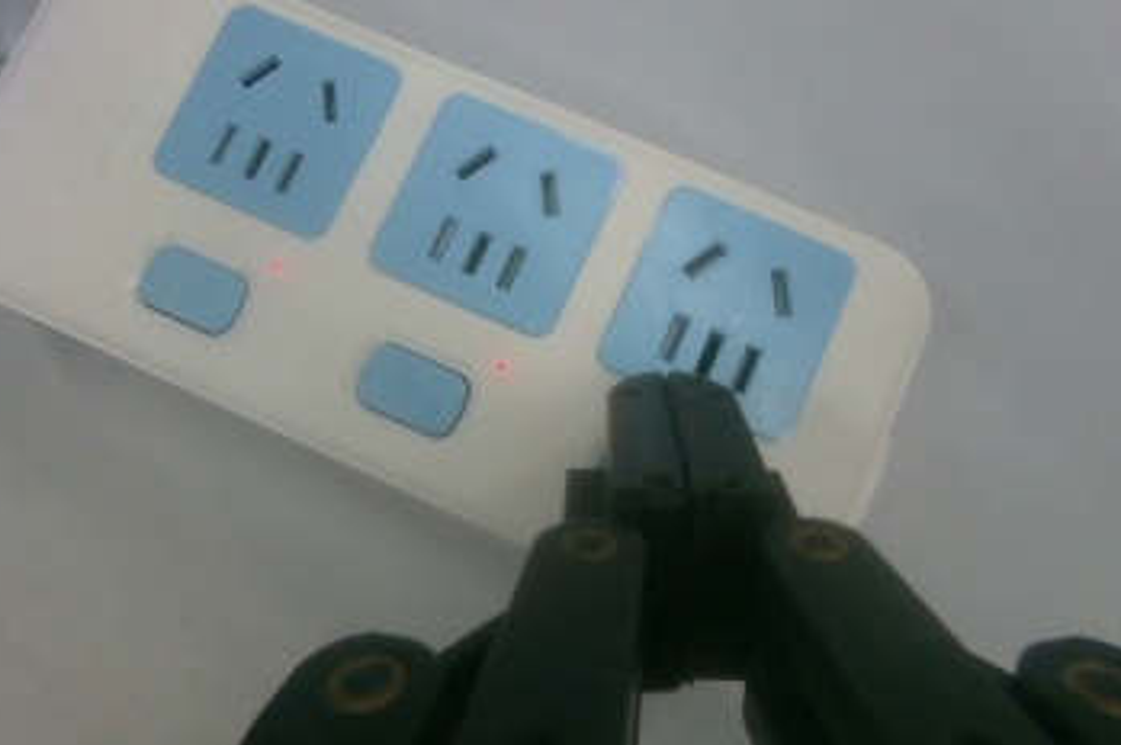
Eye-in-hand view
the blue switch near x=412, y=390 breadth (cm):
1.1
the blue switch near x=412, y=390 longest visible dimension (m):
0.018
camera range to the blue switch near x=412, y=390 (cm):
11.6
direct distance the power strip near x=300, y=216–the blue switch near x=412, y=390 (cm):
3.6
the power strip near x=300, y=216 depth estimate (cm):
11.9
